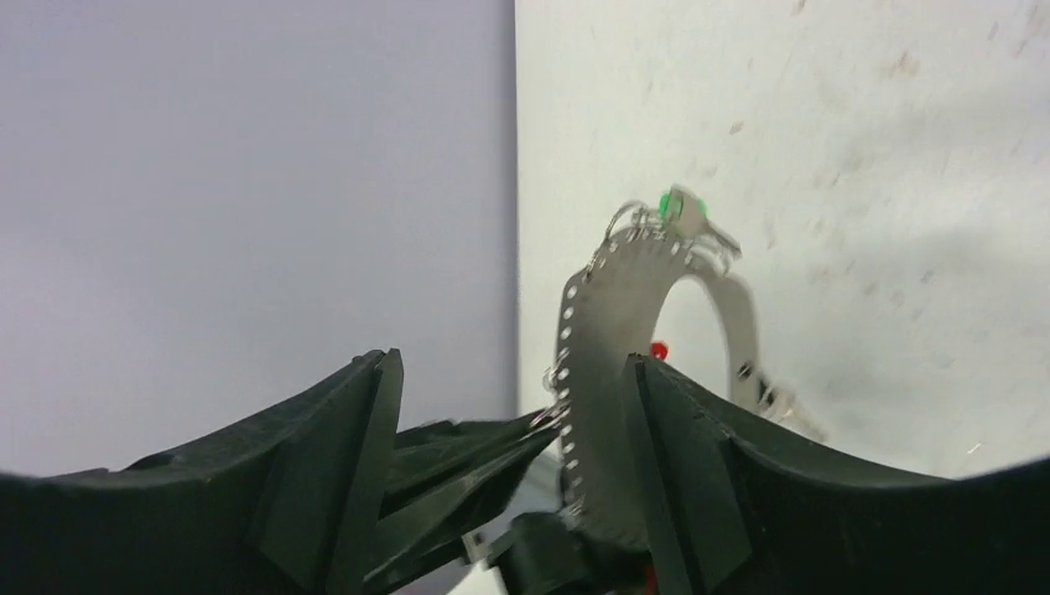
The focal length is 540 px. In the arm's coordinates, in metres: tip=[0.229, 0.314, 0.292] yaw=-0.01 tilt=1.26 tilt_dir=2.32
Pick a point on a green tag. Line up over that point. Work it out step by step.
Green tag: at (677, 205)
Where the gripper would land: (1027, 305)
Error right in the image ≈ -0.072 m
Error up in the image ≈ 0.049 m
Image right, in the arm's axes = (cos(yaw), sin(yaw)) = (cos(-0.01), sin(-0.01)) = (1.000, -0.010)
Image up, in the arm's axes = (-sin(yaw), cos(yaw)) = (0.010, 1.000)
Move = error right * image right + error up * image up = -0.072 * (1.000, -0.010) + 0.049 * (0.010, 1.000) = (-0.072, 0.050) m
Goal = tip + move = (0.229, 0.314) + (-0.072, 0.050) = (0.157, 0.364) m
Distance to move = sqrt((-0.072)^2 + 0.050^2) = 0.088 m
Lined up to begin with (within 0.02 m)? 0.088 >= 0.02, so no
